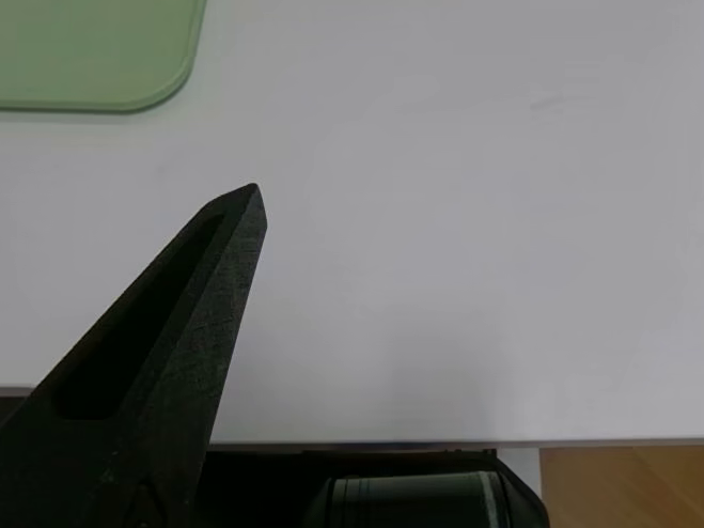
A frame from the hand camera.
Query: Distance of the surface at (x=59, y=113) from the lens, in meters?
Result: 0.392m
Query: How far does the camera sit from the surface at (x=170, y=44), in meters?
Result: 0.409m
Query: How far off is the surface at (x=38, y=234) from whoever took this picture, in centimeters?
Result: 36.1cm
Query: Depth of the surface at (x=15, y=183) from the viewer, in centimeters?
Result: 37.4cm
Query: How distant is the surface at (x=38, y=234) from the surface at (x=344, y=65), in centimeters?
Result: 18.0cm
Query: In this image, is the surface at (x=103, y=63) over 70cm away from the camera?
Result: No
